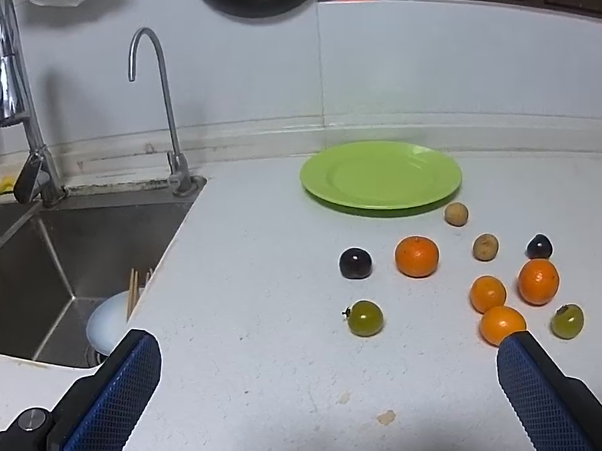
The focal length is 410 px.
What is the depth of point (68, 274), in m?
0.651
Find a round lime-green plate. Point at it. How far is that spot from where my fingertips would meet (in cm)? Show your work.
Where the fingertips would meet: at (328, 324), depth ≈ 13.1 cm
Round lime-green plate: at (365, 175), depth ≈ 56.9 cm
Ahead = object depth - fingertip depth = 56.9 - 13.1 = 43.8 cm
Right of the fingertips ≈ 5.1 cm
Down from the fingertips ≈ -9.5 cm
Distance = √(ahead² + right² + down²) = √(43.8² + 5.1² + (-9.5)²) = 45.1 cm
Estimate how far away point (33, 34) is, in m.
0.548
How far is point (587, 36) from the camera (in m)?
0.556
